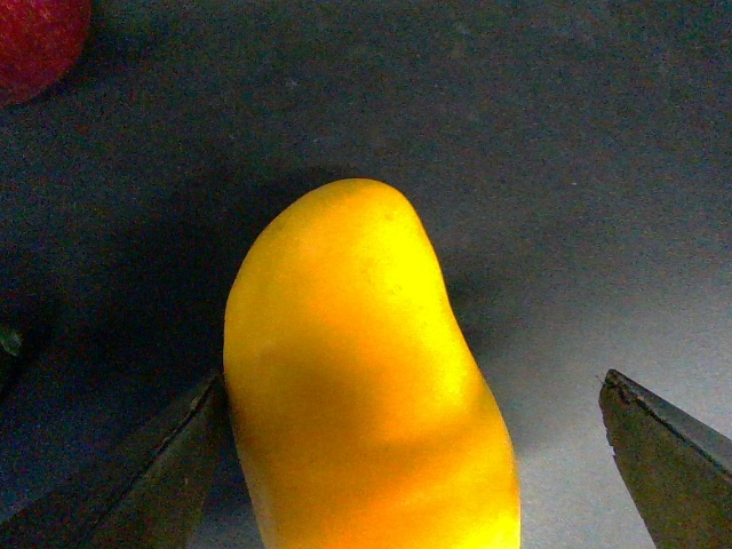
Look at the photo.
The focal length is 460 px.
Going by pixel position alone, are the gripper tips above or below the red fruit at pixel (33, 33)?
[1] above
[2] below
2
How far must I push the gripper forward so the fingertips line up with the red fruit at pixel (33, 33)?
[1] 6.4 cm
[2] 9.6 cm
1
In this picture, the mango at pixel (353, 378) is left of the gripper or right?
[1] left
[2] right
1
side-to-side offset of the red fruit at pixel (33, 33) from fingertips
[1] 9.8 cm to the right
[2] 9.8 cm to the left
2
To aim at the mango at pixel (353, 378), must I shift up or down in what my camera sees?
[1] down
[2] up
2
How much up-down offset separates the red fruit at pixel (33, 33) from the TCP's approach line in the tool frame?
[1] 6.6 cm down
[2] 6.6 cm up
2
